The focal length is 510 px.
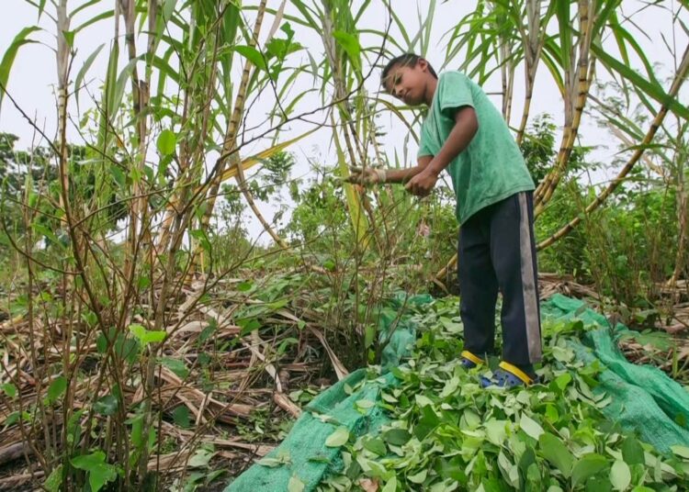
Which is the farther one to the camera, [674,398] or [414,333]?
[414,333]

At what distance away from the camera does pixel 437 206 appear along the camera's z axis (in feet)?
7.63

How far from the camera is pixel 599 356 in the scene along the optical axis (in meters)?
1.69

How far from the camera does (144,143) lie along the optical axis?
1099 millimetres

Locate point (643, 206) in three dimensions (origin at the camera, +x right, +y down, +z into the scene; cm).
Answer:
(122, -16, 206)

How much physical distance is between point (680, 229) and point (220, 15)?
5.97ft

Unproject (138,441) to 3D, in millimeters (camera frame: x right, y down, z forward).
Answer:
(-358, 339, 878)

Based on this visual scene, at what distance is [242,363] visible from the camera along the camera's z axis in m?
1.80

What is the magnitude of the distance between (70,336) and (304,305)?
1.19 metres

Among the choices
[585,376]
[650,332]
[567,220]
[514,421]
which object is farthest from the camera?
[567,220]

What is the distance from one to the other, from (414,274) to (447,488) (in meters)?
1.13

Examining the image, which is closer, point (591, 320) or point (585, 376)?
point (585, 376)

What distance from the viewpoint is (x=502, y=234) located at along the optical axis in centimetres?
170

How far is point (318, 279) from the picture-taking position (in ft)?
6.98

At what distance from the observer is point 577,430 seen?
1165 millimetres

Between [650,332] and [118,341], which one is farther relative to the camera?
[650,332]

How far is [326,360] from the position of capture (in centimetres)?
186

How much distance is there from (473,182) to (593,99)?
91cm

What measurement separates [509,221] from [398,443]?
85cm

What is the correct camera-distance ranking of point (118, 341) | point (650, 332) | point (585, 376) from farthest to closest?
1. point (650, 332)
2. point (585, 376)
3. point (118, 341)

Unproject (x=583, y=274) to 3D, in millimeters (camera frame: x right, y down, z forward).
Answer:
(1384, 167, 2928)

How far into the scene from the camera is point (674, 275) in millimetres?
2014

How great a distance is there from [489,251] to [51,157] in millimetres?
1457
